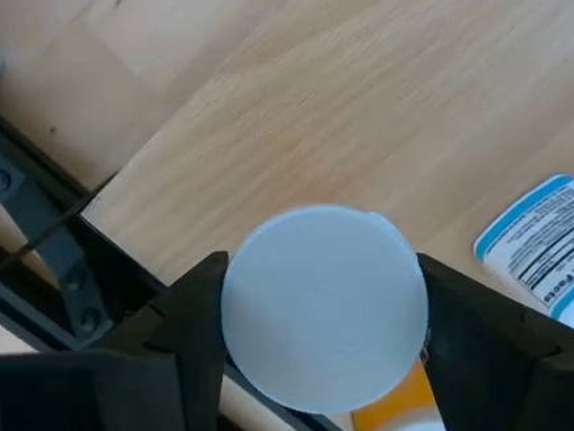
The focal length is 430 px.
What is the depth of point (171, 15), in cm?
18.8
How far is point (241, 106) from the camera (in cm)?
15.9
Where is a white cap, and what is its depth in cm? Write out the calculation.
Position in the image: (325, 291)
Endpoints: (223, 309), (427, 309)
Apparent size = 427 - 223 = 204 px
Real size ≈ 4.3 cm
Depth = focal length * real size / apparent size = 430 * 4.3 / 204 = 9.1 cm
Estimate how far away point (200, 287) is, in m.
0.083
